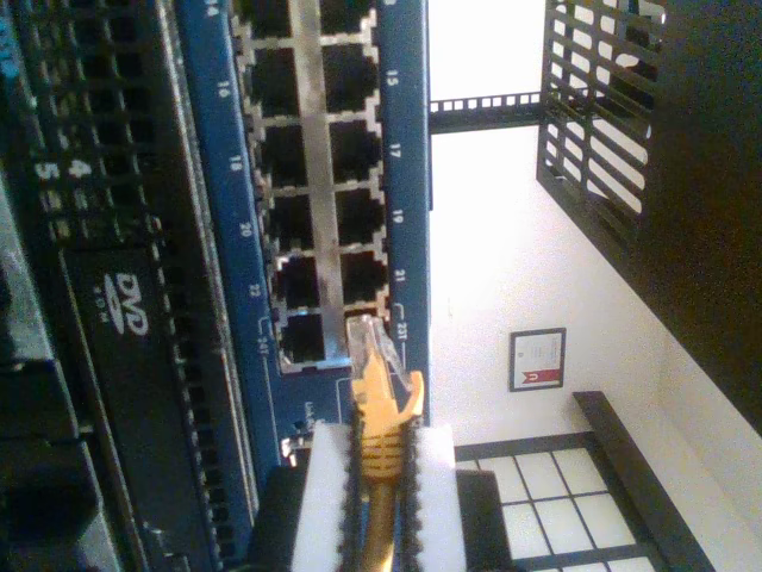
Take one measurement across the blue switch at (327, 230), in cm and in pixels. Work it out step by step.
True size: about 4.3 cm
Endpoints: (218, 246), (428, 216)
Apparent size = sqrt((428 - 218)^2 + (246 - 216)^2) = 212 px
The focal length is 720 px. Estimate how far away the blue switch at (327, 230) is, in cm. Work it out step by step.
Depth = focal length * true size / apparent size = 720 * 4.3 / 212 = 14.6 cm
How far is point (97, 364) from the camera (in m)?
0.14
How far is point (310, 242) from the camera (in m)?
0.15
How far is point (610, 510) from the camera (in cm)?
365.6
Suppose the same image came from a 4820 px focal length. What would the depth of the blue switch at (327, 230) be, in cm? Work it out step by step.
Depth = focal length * true size / apparent size = 4820 * 4.3 / 212 = 97.8 cm
